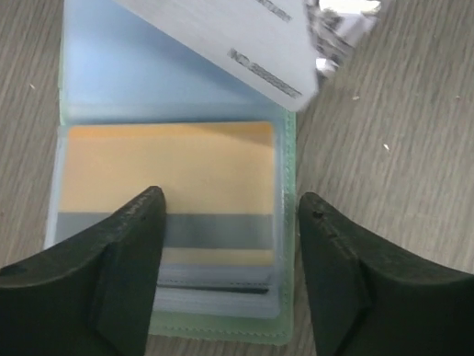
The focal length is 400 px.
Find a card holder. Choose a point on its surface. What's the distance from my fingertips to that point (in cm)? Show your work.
Where the fingertips would meet: pixel (231, 199), depth ≈ 14.9 cm
Card holder: pixel (163, 119), depth ≈ 16.1 cm
Ahead = object depth - fingertip depth = 16.1 - 14.9 = 1.2 cm
Right of the fingertips ≈ -2.7 cm
Down from the fingertips ≈ -3.1 cm
Total distance = sqrt(ahead^2 + right^2 + down^2) = sqrt(1.2^2 + (-2.7)^2 + (-3.1)^2) = 4.3 cm
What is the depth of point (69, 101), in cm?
16.7
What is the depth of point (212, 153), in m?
0.15
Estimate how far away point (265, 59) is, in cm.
11.0
